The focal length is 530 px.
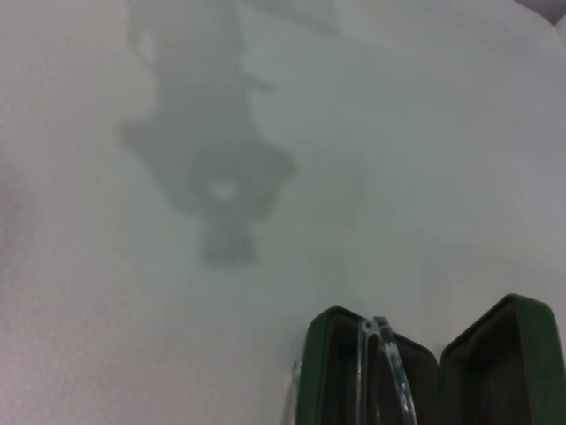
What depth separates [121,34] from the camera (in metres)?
0.299

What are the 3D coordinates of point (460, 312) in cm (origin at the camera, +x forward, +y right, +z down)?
(30.7, 9.8, 5.7)

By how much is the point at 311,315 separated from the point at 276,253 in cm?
3.5

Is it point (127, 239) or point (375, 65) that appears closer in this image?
point (127, 239)

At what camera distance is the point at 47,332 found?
20.3 centimetres

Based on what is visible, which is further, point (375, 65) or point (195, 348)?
point (375, 65)

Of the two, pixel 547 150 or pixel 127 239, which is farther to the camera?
pixel 547 150

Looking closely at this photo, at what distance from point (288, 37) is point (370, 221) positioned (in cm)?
14.5

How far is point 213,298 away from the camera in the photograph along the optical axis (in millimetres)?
241

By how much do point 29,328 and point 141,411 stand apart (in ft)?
0.171

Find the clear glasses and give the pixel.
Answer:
[398, 375]

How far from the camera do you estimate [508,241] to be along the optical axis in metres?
0.362

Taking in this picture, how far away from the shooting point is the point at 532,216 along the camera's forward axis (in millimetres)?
388

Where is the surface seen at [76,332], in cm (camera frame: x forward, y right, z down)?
(20.7, -8.2, 4.6)

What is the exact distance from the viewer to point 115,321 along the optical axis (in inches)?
8.51

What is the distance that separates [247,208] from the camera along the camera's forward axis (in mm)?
276

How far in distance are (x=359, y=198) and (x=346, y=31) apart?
0.154 m

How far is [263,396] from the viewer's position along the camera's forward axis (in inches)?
8.99
